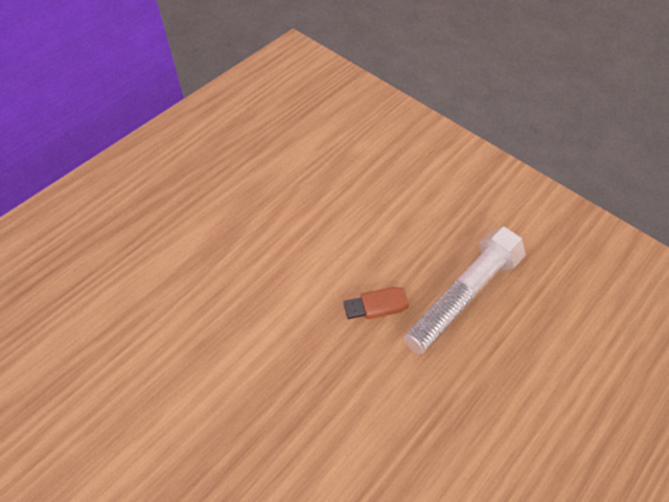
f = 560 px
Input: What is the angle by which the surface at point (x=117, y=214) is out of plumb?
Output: 90°
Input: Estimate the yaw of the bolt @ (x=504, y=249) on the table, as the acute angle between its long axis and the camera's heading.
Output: 43°
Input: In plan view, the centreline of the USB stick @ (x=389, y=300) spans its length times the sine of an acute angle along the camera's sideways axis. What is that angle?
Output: 77°
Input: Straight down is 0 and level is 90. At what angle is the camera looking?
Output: 34°
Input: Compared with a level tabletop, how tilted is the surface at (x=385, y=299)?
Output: 0°
